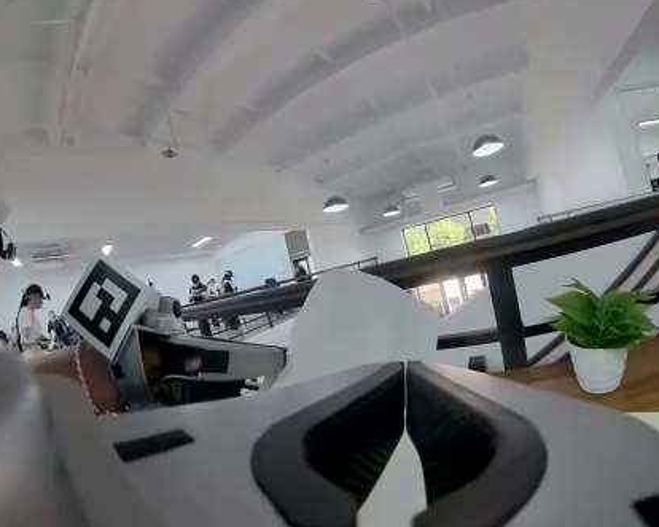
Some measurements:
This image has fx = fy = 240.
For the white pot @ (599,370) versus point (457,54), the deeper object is point (457,54).
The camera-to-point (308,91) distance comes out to eleven feet.
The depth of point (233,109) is eleven feet.
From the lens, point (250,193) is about seventeen feet away.
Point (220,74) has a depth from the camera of nine feet.
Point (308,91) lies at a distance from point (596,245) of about thirteen feet.
